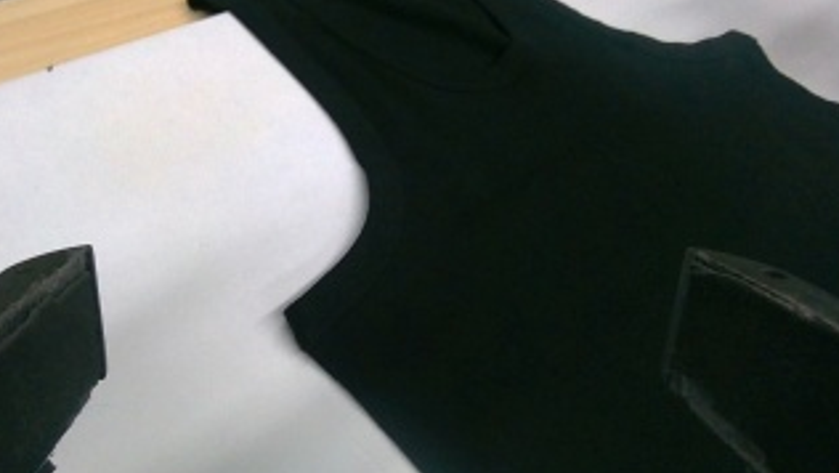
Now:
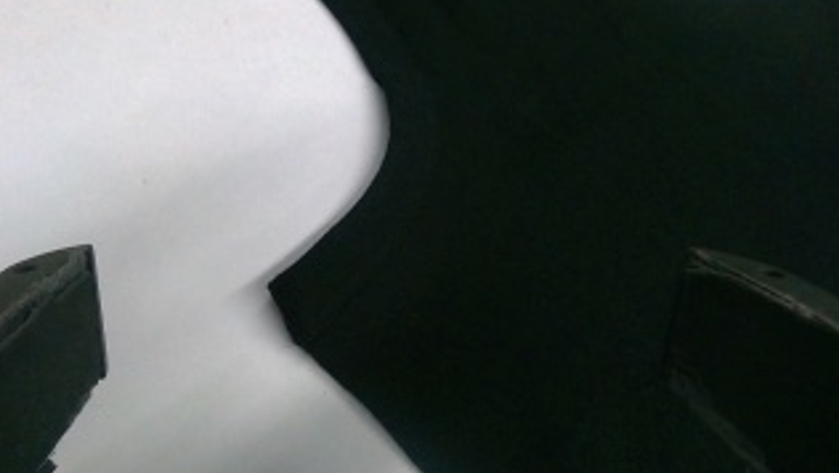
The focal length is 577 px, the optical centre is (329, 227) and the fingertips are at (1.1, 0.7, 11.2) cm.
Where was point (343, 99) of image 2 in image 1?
[338, 182]
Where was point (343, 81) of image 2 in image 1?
[338, 168]
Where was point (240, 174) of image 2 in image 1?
[264, 237]
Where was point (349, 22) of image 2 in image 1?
[344, 124]
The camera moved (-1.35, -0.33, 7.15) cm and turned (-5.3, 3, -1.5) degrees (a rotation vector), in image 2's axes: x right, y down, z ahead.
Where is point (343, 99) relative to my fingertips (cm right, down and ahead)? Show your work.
In image 1: (338, 182)
Lens distortion: small
Corrected for the turn = (338, 182) rotated by (5.3, -3, 1.5) degrees = (310, 128)
Shift in x = 310 − 343 = -33 px
Pixels from centre = 310 − 329 = -19 px
Depth = (focal length × move right − pixels from centre × move ahead) ÷ shift = (577 × (-1.35) − (-19) × 7.15) ÷ (-33) = (-778.95 − (-135.85)) ÷ (-33) = -643.1 ÷ (-33) = 19.5 cm
Right of the camera = (x − centre x) × depth ÷ focal length = (343 − 329) × 19.5 ÷ 577 = 0.5 cm
Down from the camera = (y − centre y) × depth ÷ focal length = (99 − 227) × 19.5 ÷ 577 = -4.3 cm
From the fingertips = (right, down, depth) − fingertips = (0.5, -4.3, 19.5) − (1.1, 0.7, 11.2) = (-0.6, -5.0, 8.3) cm
Between the fingers? no
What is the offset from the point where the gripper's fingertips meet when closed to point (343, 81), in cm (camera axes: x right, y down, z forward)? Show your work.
In image 1: (338, 168)
Lens distortion: small
Corrected for the turn = (338, 168) rotated by (5.3, -3, 1.5) degrees = (310, 113)
Shift in x = 310 − 343 = -33 px
Pixels from centre = 310 − 329 = -19 px
Depth = (focal length × move right − pixels from centre × move ahead) ÷ shift = (577 × (-1.35) − (-19) × 7.15) ÷ (-33) = (-778.95 − (-135.85)) ÷ (-33) = -643.1 ÷ (-33) = 19.5 cm
Right of the camera = (x − centre x) × depth ÷ focal length = (343 − 329) × 19.5 ÷ 577 = 0.5 cm
Down from the camera = (y − centre y) × depth ÷ focal length = (81 − 227) × 19.5 ÷ 577 = -4.9 cm
From the fingertips = (right, down, depth) − fingertips = (0.5, -4.9, 19.5) − (1.1, 0.7, 11.2) = (-0.6, -5.6, 8.3) cm
Between the fingers? no
